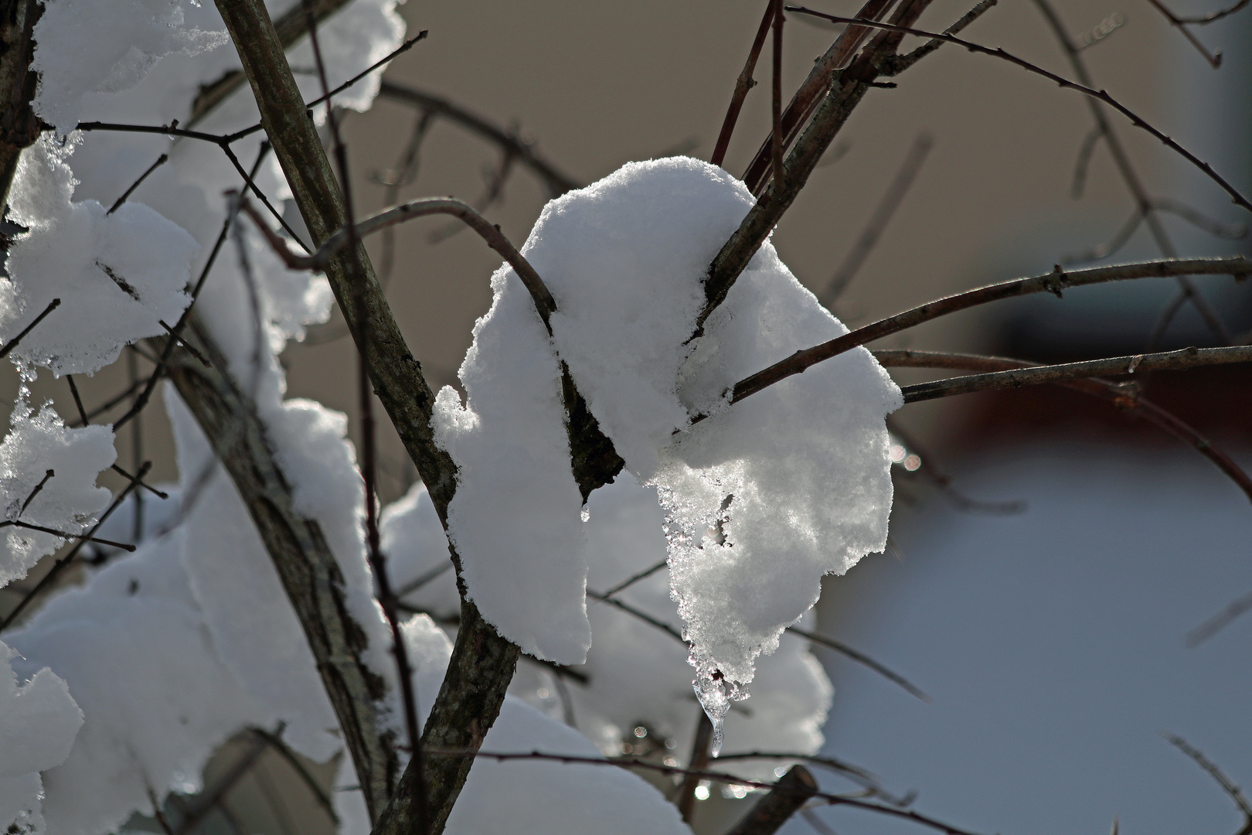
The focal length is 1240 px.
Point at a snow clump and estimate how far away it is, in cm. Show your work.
Location: (648, 398)
Edge pixels: (589, 188), (744, 693)
Span in the image = √((744 − 589)² + (693 − 188)²) = 528 px
Real span ≈ 20.8 cm
Distance = focal length × real span ÷ span in the image = 1240 × 20.8 ÷ 528 = 48.8 cm
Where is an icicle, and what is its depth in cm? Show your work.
Location: (716, 700)
Edge pixels: (714, 669), (720, 752)
Span in the image = √((720 − 714)² + (752 − 669)²) = 83 px
Real span ≈ 3.5 cm
Distance = focal length × real span ÷ span in the image = 1240 × 3.5 ÷ 83 = 52.3 cm
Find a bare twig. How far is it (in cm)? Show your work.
Location: (405, 216)
Edge pixels: (242, 208), (537, 273)
Span in the image = √((537 − 242)² + (273 − 208)²) = 302 px
Real span ≈ 10.1 cm
Distance = focal length × real span ÷ span in the image = 1240 × 10.1 ÷ 302 = 41.5 cm
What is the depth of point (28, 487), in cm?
56.0
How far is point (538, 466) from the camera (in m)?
0.478
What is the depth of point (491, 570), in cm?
47.7
